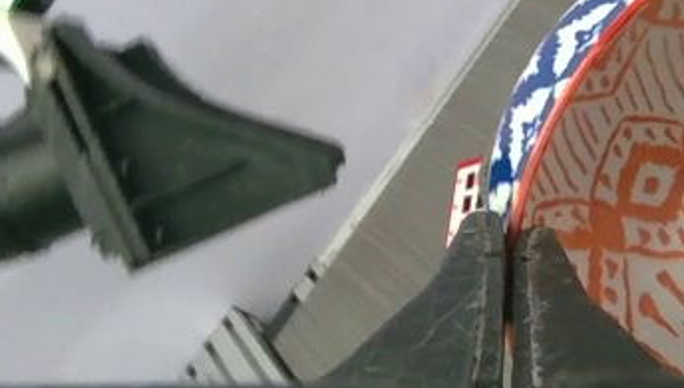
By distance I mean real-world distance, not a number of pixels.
Straight-line distance, the point at (434, 231) to the point at (402, 150): 12.6cm.
Measured from the camera, the point at (98, 54) is 35.6cm away.
In terms of distance to the camera, between the point at (434, 231) and the point at (311, 233) the larger belongs to the point at (311, 233).
The point at (653, 283) and the point at (360, 215) are 65.9cm apart.
